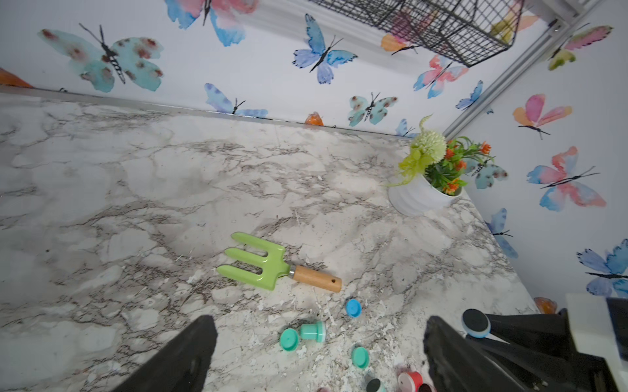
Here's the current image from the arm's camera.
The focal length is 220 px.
> sideways move needed to align with the blue cap seen at (354, 308)?
[1] right by 6 cm
[2] left by 6 cm
[1]
> sideways move needed to align with the green garden fork seen at (275, 268)?
[1] left by 7 cm
[2] right by 7 cm
[1]
> In this picture, the wooden handle seen at (306, 275) is left of the gripper or right?
[1] left
[2] right
[1]
> Compute the distance along the gripper's forward axis from the finger tips to the wooden handle seen at (306, 275).
[1] 20 cm
[2] 13 cm
[1]
